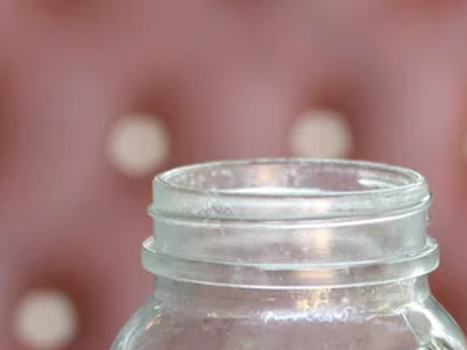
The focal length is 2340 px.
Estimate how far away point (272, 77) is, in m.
0.889
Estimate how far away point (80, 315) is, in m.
0.938
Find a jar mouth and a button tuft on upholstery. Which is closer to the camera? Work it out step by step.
Jar mouth: at (290, 223), depth ≈ 55.8 cm
Button tuft on upholstery: at (321, 134), depth ≈ 90.6 cm
Comparison: 55.8 < 90.6
Answer: jar mouth
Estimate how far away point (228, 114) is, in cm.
89.6
